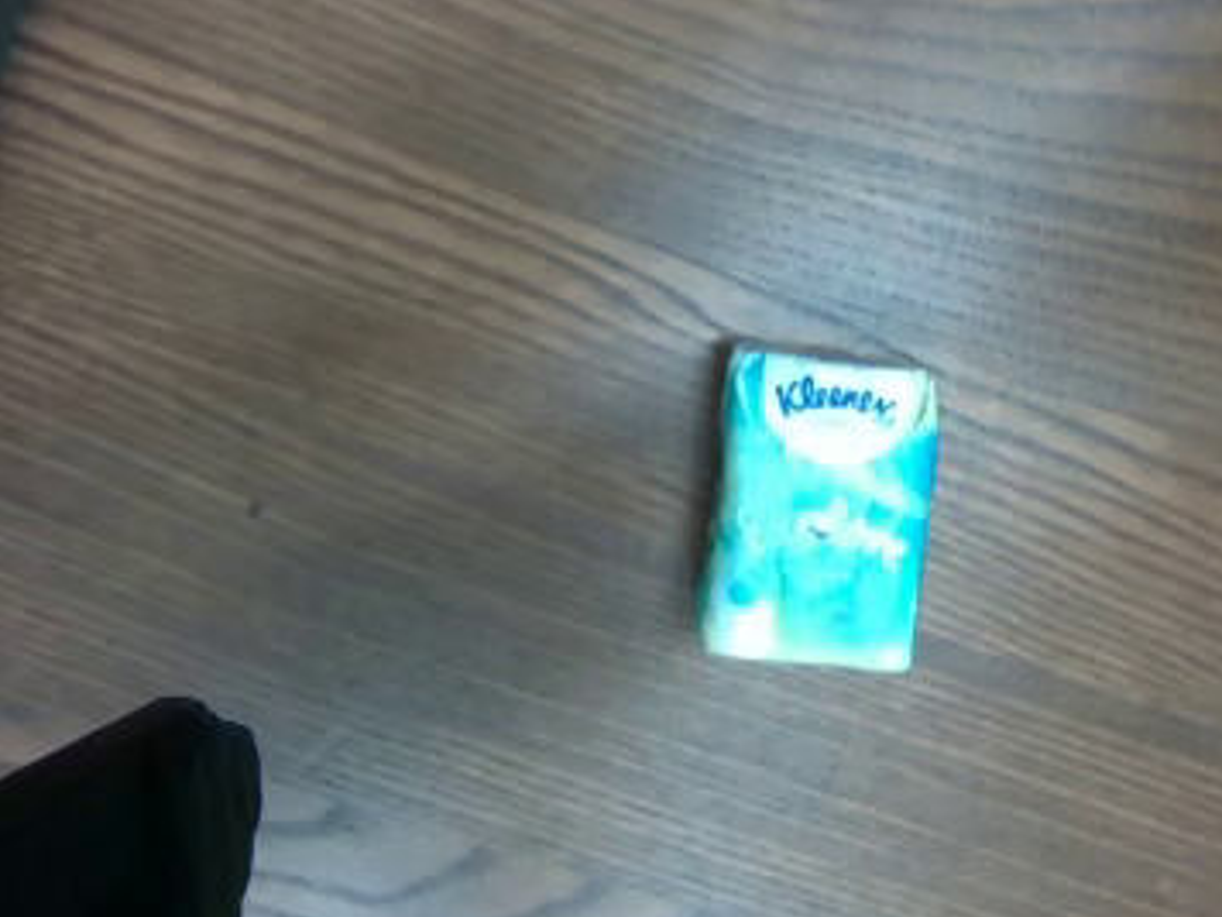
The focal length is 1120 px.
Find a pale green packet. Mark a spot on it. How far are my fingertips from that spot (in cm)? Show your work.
Where the fingertips would meet: at (759, 765), depth ≈ 9.5 cm
Pale green packet: at (815, 571), depth ≈ 26.9 cm
Forward = object depth − fingertip depth = 26.9 − 9.5 = 17.4 cm
Right of the fingertips ≈ 1.2 cm
Down from the fingertips ≈ 1.5 cm
Distance = √(forward² + right² + down²) = √(17.4² + 1.2² + 1.5²) = 17.5 cm
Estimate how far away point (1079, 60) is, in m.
0.300
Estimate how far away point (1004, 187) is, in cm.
30.0
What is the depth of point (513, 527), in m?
0.288
